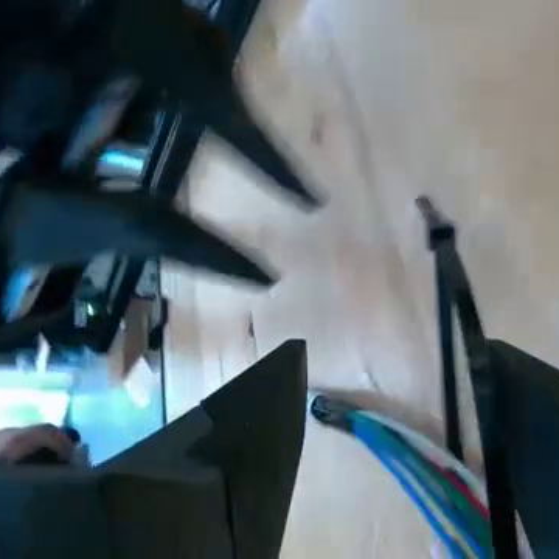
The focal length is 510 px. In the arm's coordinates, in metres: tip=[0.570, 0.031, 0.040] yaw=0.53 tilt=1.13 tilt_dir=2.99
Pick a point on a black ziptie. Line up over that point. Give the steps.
Black ziptie: pixel (451, 350)
Where the gripper would land: (525, 370)
Gap right in the image ≈ -0.026 m
Gap up in the image ≈ 0.008 m
Image right, in the arm's axes = (cos(yaw), sin(yaw)) = (cos(0.53), sin(0.53)) = (0.863, 0.506)
Image up, in the arm's axes = (-sin(yaw), cos(yaw)) = (-0.506, 0.863)
Move = gap right × image right + gap up × image up = -0.026 × (0.863, 0.506) + 0.008 × (-0.506, 0.863) = (-0.026, -0.006) m
New position = tip + move = (0.570, 0.031) + (-0.026, -0.006) = (0.544, 0.025) m
Distance to move = √((-0.026)² + (-0.006)²) = 0.027 m
Lined up before moving (within 0.02 m)? 0.027 ≥ 0.02, so no
